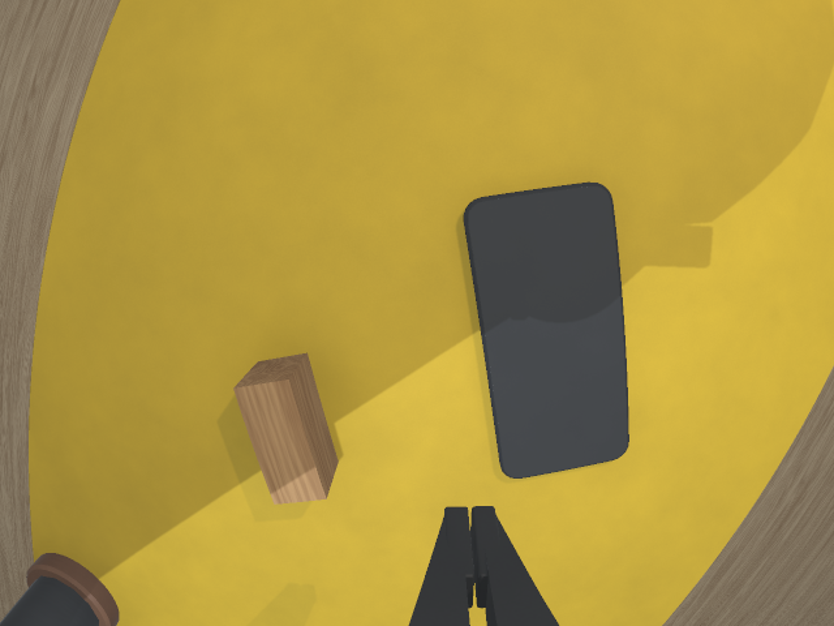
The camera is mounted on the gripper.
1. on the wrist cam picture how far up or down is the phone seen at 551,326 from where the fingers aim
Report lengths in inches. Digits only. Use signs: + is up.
0.9
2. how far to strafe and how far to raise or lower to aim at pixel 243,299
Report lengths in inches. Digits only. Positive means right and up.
-4.5, 1.4
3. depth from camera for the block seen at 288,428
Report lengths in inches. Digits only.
9.7
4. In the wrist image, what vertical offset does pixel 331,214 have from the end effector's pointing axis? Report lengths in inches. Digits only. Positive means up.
3.2
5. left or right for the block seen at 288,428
left
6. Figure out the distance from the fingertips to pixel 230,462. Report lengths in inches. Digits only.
8.2
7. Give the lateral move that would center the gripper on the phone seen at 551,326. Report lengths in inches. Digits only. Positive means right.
2.0
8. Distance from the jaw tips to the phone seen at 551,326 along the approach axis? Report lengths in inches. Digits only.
5.2
